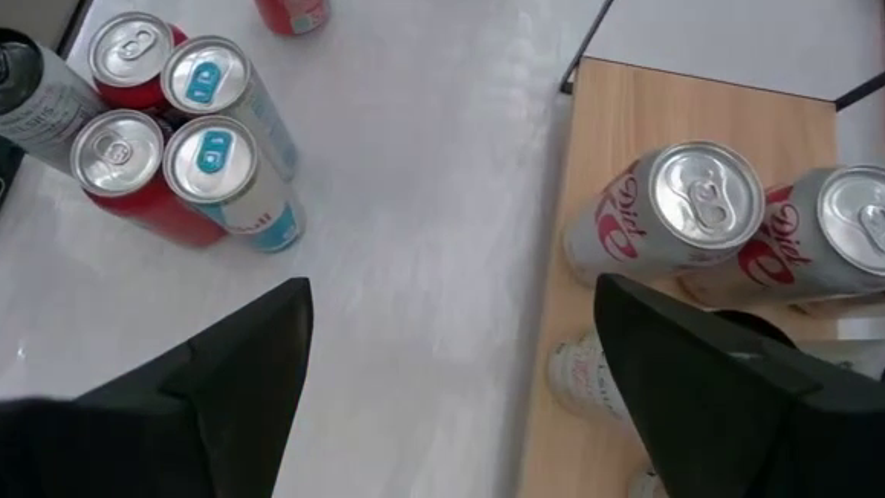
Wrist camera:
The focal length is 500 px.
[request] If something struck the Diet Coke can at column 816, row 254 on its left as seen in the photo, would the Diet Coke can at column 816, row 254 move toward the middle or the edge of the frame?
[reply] the edge
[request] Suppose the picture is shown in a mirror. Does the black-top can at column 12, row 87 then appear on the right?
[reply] yes
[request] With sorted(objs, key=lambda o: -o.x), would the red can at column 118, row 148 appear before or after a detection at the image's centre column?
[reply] after
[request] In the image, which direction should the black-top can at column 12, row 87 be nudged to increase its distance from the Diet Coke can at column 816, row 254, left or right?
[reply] left
